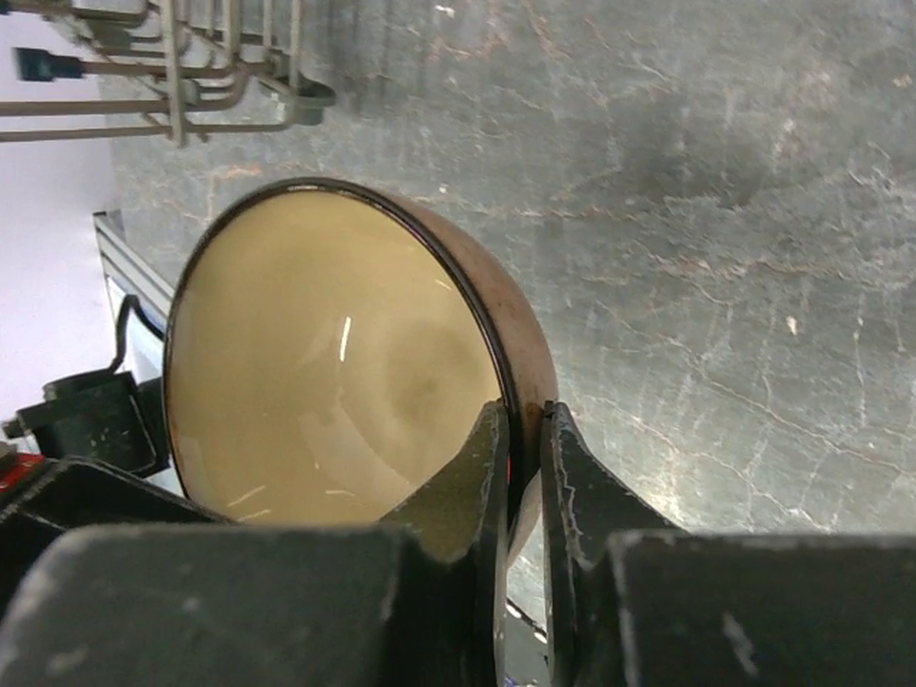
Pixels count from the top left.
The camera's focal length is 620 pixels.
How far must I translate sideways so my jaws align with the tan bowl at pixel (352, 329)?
5.8 cm left

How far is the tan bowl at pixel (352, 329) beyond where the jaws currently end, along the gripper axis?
5.0 cm

